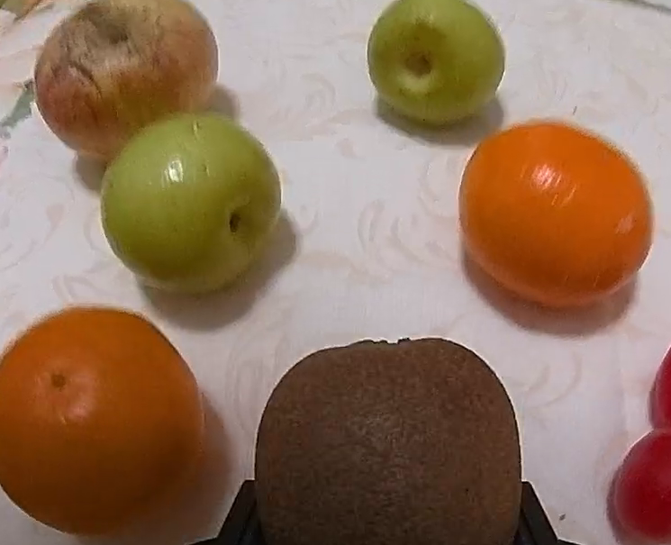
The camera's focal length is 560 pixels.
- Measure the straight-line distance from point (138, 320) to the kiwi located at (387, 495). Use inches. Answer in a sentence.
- A string stretched from point (138, 320) to the kiwi located at (387, 495) would measure 3.1 inches.
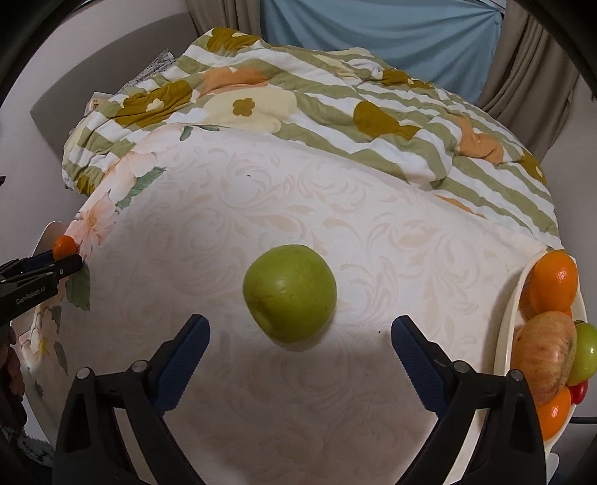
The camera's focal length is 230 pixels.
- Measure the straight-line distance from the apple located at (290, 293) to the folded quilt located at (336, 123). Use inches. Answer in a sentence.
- A string stretched from the apple located at (290, 293) to the folded quilt located at (336, 123) would measure 21.3 inches.
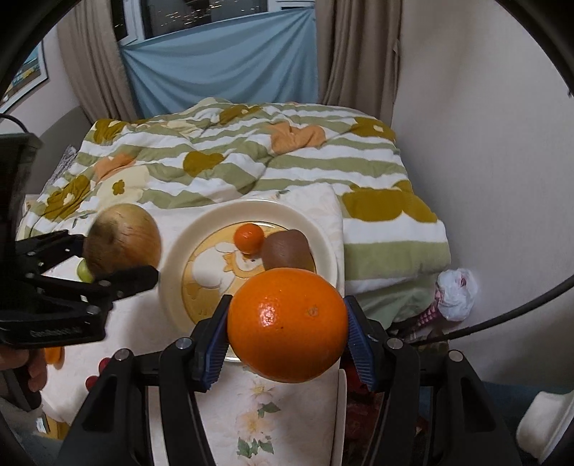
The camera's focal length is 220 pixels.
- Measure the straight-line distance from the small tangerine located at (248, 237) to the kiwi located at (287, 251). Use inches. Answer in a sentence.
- A string stretched from the small tangerine located at (248, 237) to the kiwi located at (287, 251) would measure 2.1 inches.
